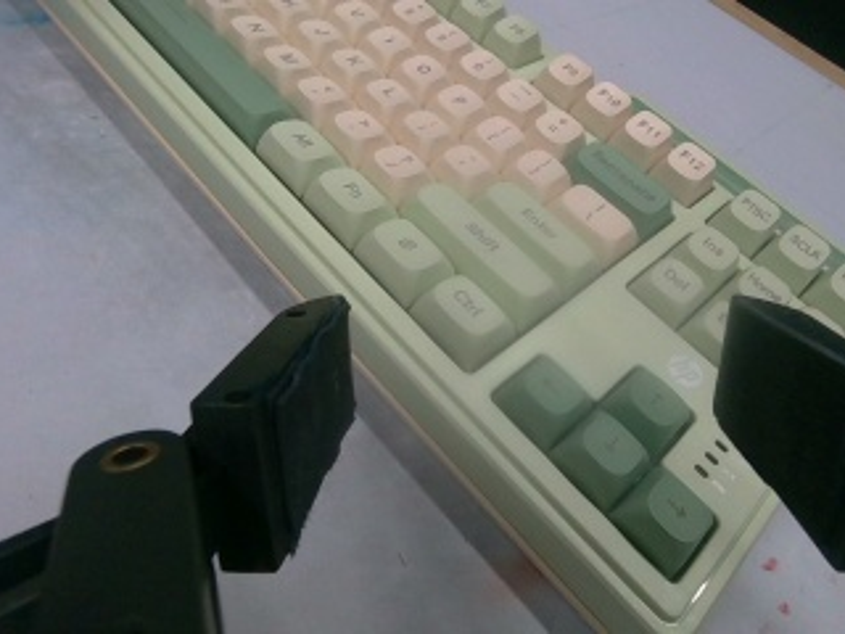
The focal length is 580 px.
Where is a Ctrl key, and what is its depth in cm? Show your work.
Position in the image: (468, 326)
Endpoints: (434, 291), (495, 353)
Size in the image = sqrt((495 - 434)^2 + (353 - 291)^2) = 87 px
Physical size: about 2.2 cm
Distance = focal length * physical size / size in the image = 580 * 2.2 / 87 = 14.7 cm
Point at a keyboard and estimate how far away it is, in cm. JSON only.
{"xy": [447, 178], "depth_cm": 17.3}
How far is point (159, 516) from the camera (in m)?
0.06
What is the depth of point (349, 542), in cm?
13.1
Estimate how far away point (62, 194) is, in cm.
16.6
